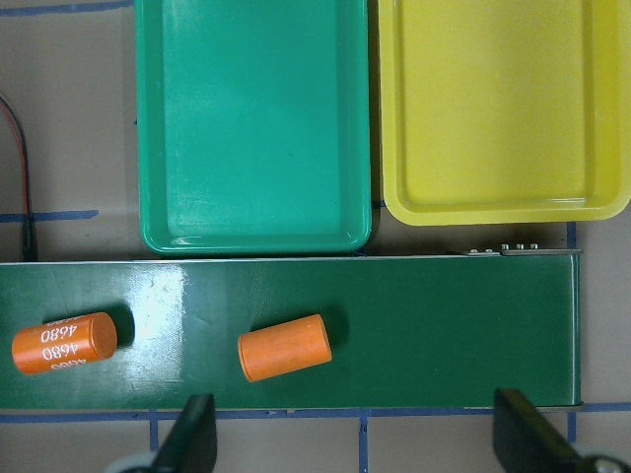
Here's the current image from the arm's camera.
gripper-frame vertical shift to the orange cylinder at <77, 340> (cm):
down 7.1
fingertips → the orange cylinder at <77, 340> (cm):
36.6
